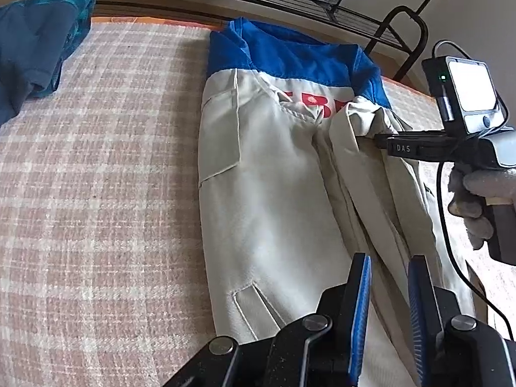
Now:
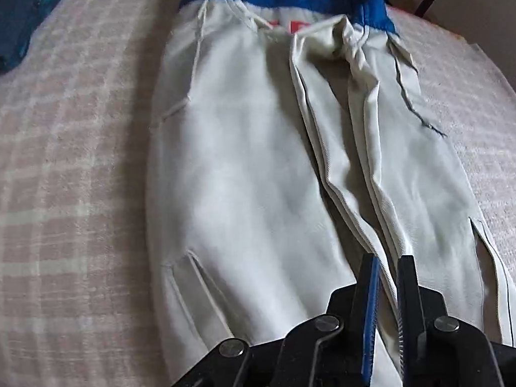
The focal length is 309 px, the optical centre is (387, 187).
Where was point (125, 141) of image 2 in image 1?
[173, 190]
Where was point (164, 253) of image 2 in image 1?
[229, 285]
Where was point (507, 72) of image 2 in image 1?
hidden
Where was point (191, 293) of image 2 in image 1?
[254, 315]
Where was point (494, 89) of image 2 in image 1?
hidden
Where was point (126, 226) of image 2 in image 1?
[182, 263]
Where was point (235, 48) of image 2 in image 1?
[267, 119]
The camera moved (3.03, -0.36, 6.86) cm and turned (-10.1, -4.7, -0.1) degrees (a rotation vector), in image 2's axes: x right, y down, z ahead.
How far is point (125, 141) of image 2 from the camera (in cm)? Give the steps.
Same point in image 1: (173, 190)
Lens distortion: too large to triangulate
Depth by eye ≈ 17.2 cm
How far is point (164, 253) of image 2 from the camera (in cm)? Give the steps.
Same point in image 1: (229, 285)
Lens distortion: too large to triangulate
Depth by eye ≈ 13.7 cm
